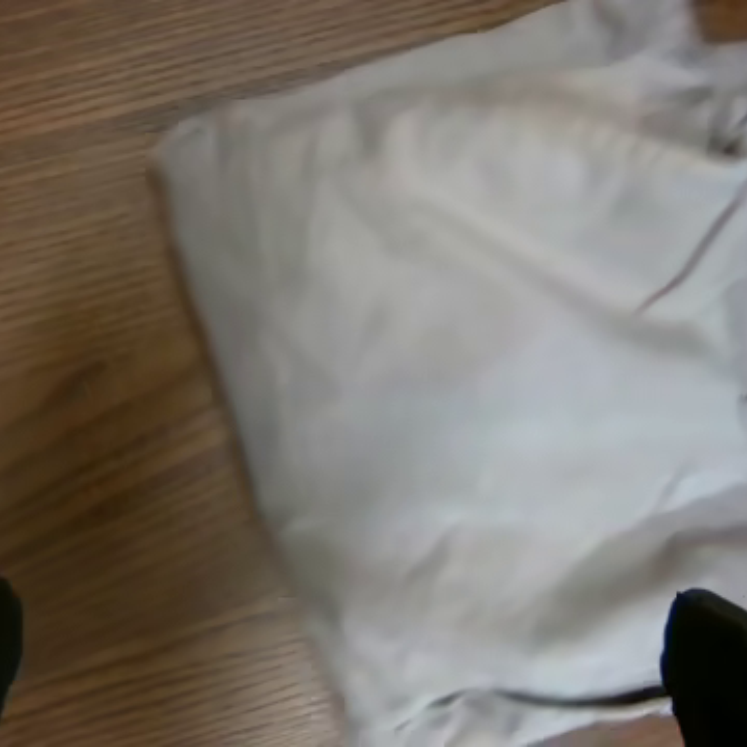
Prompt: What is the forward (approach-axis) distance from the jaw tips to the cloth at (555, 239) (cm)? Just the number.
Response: 22.9

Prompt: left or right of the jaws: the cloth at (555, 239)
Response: right

